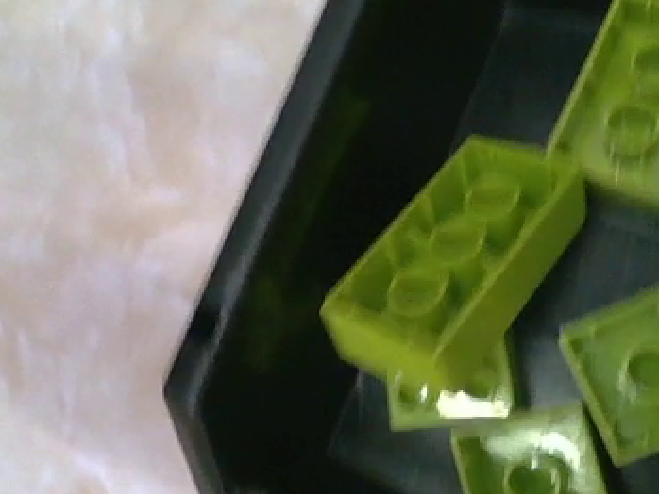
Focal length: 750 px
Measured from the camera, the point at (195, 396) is 150 mm away.
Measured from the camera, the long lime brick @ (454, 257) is 174 mm away.
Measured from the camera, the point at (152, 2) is 279 mm away.
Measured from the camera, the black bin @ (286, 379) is 180 mm away.
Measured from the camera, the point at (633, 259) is 194 mm away.
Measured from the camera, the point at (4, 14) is 309 mm away.
